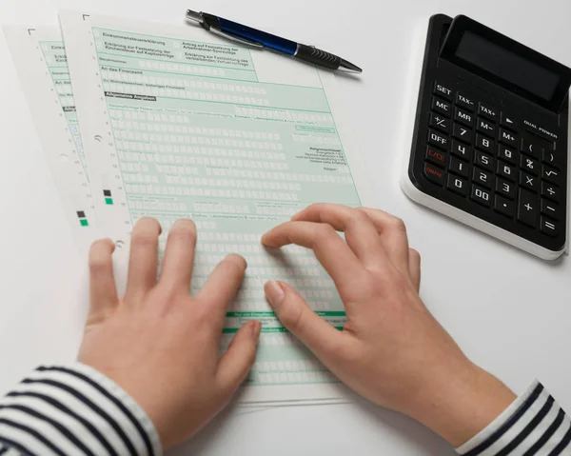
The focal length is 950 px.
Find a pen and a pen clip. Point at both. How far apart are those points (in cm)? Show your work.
Pen: at (270, 42), depth ≈ 71.9 cm
Pen clip: at (237, 39), depth ≈ 71.3 cm
Offset in the image plane ≈ 2.5 cm
Depth offset = 71.9 - 71.3 = 0.6 cm
Straight-line distance = sqrt(offset in the image plane^2 + depth offset^2) = sqrt(2.5^2 + 0.6^2) = 2.6 cm
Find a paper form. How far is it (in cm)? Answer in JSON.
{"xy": [214, 166], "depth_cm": 64.4}
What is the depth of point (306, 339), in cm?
59.5
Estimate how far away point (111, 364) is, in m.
0.531
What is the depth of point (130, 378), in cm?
52.7
